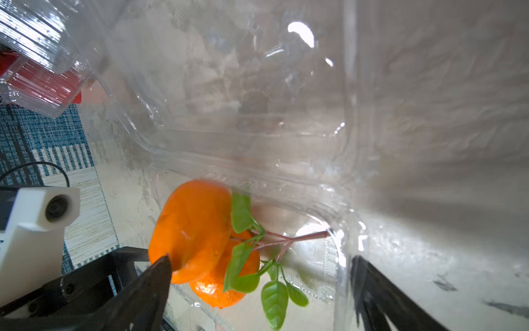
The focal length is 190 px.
Is the orange at (193,224) left or right of the robot hand?

Left.

Determine the axial distance between the fingertips and the orange at (193,224).

1 inch.

